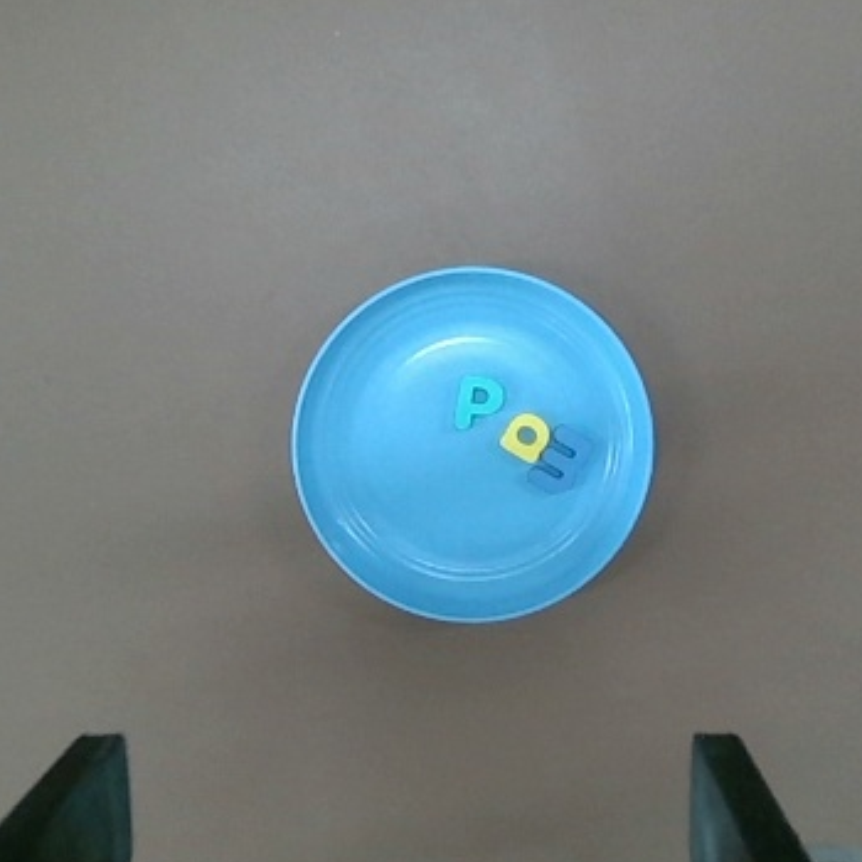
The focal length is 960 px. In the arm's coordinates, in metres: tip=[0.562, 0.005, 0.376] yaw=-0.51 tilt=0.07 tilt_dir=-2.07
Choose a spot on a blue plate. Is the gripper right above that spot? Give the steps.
Blue plate: pixel (474, 414)
Where the gripper would land: (454, 400)
Error right in the picture ≈ 0.011 m
Error up in the picture ≈ -0.009 m
Picture right, in the arm's axes = (cos(yaw), sin(yaw)) = (cos(-0.51), sin(-0.51)) = (0.873, -0.488)
Picture up, in the arm's axes = (-sin(yaw), cos(yaw)) = (0.488, 0.873)
Move = error right × picture right + error up × picture up = 0.011 × (0.873, -0.488) + (-0.009) × (0.488, 0.873) = (0.005, -0.013) m
New position = tip + move = (0.562, 0.005) + (0.005, -0.013) = (0.567, -0.008) m
Distance to move = √(0.005² + (-0.013)²) = 0.014 m
Lined up (within 0.02 m)? 0.014 < 0.02, so yes
